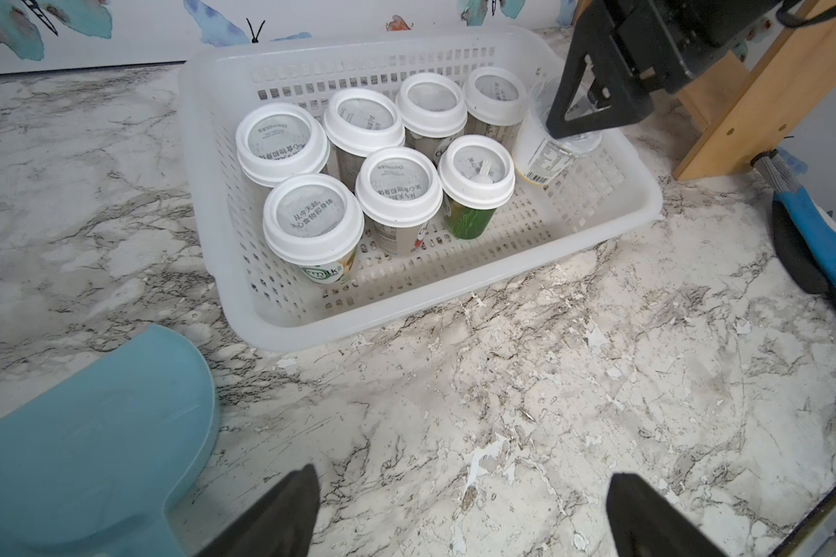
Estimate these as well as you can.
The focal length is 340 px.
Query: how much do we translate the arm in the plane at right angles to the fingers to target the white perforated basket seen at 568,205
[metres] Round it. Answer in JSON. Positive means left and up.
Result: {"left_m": -0.11, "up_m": 0.01}
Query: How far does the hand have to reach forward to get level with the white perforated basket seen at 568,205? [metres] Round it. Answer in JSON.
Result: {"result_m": 0.29}
